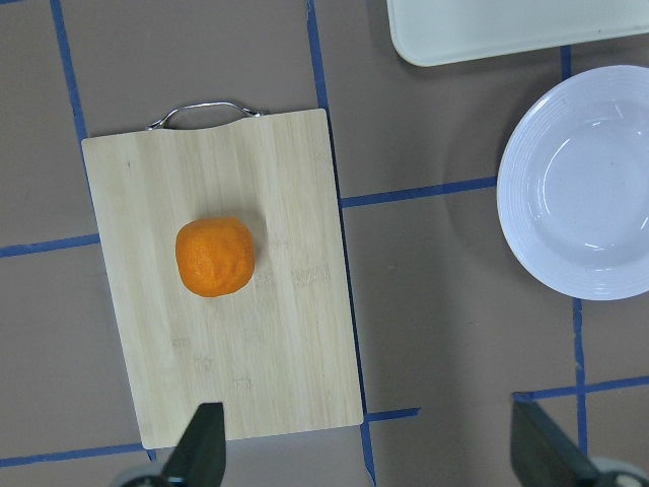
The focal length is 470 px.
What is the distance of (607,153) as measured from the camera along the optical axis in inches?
18.44

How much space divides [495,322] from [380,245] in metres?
0.15

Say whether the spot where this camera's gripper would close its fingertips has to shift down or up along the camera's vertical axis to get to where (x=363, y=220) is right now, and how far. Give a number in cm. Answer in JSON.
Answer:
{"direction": "up", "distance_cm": 8.3}

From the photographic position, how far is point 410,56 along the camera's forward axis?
1.478ft

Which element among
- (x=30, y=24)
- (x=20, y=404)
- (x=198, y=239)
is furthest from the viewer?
(x=20, y=404)

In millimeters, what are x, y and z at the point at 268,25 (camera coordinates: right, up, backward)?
(-57, 211, -452)

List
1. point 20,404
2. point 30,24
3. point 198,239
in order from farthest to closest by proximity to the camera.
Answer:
point 20,404, point 30,24, point 198,239

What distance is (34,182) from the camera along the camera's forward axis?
0.47 meters

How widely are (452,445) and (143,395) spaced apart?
1.124 feet

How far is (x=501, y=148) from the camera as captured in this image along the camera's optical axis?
0.47m

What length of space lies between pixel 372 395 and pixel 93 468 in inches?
12.73

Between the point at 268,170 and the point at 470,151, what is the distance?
0.20m

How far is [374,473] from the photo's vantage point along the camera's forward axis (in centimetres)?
52.9

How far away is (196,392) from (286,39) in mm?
371

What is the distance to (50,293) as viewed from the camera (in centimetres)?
49.3

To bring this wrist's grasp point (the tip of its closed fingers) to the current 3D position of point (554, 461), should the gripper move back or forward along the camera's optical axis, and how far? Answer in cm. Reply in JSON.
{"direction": "back", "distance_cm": 4.3}

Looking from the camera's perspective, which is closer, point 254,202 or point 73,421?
point 254,202

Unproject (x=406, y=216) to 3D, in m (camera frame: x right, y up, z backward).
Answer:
(0.081, 0.030, -0.482)

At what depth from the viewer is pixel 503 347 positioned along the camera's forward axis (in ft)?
1.66

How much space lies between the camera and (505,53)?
17.72 inches

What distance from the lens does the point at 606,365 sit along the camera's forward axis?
0.51 metres

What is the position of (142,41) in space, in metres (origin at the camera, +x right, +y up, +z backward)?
(-0.178, 0.197, -0.454)

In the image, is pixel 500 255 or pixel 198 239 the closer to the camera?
pixel 198 239

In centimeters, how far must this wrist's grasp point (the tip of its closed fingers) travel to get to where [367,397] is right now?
37.1

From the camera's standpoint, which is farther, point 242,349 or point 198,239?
point 242,349

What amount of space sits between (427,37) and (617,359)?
39.6 cm

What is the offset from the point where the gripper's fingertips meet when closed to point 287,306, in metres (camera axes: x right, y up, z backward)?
(-0.053, -0.006, -0.323)
